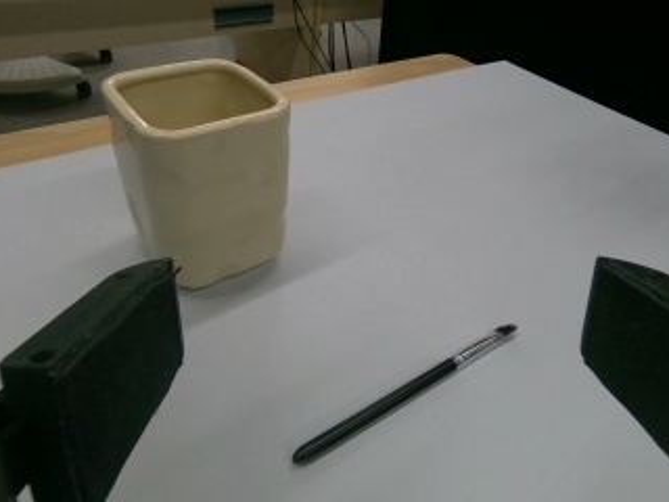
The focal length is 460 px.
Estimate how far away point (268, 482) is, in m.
0.201
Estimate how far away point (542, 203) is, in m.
0.389
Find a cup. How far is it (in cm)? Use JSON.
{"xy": [222, 208], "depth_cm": 24.3}
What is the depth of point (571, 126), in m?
0.512
